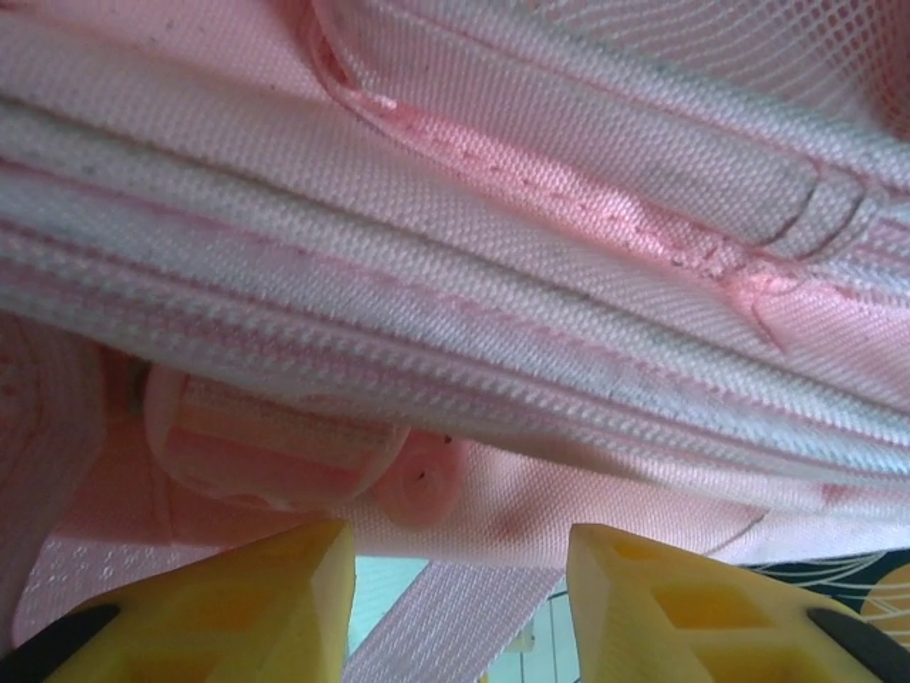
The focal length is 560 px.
**What's the sideways correction so the jaws line up with the pink plastic buckle at pixel (263, 447)? I need it in centimetres.**
left 3

**Calculate the end-effector-frame translation, excluding approach, that aligns the gripper with the pink strap at pixel (455, 621). I need it in centimetres.**
left 0 and down 4

